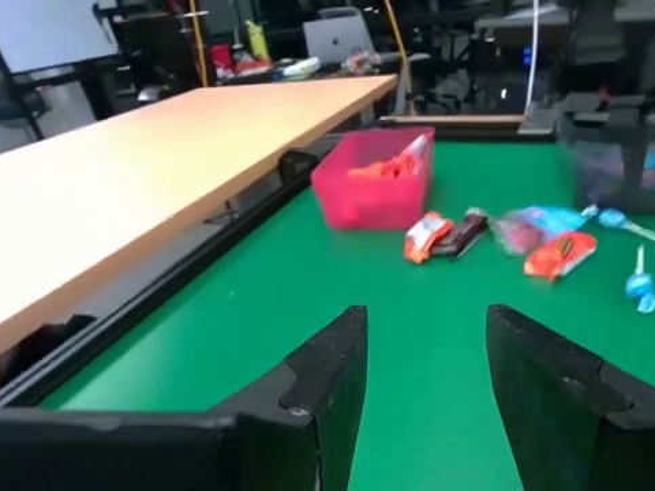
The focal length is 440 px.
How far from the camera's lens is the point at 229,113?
1121 millimetres

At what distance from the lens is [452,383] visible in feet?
0.977

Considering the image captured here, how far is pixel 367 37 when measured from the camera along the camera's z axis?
2273 mm

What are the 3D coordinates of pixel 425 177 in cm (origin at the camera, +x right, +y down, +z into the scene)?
(11.3, -7.8, 50.0)

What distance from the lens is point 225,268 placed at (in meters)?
0.493

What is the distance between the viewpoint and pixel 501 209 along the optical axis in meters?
0.502

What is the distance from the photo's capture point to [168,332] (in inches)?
16.09

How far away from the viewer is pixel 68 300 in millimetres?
481

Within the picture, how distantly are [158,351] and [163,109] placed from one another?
109.7cm

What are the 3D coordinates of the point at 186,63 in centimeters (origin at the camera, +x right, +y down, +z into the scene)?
(-68.6, -89.5, 225.1)

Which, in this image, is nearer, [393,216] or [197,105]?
[393,216]

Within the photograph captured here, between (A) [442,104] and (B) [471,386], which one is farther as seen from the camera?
(A) [442,104]

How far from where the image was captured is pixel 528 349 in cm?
7.5

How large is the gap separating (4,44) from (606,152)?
366.5cm

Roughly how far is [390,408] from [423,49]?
116.68 inches

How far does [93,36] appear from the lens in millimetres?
3476

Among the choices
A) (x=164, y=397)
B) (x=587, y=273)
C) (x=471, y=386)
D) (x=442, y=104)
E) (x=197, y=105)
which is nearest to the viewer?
(x=471, y=386)

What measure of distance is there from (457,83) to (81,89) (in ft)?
9.829

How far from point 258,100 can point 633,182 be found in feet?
3.330

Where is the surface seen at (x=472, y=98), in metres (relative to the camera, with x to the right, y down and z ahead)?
(1.021, -1.030, 3.014)

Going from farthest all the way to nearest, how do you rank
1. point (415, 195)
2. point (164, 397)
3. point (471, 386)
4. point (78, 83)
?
point (78, 83), point (415, 195), point (164, 397), point (471, 386)

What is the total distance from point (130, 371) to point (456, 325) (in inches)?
10.46
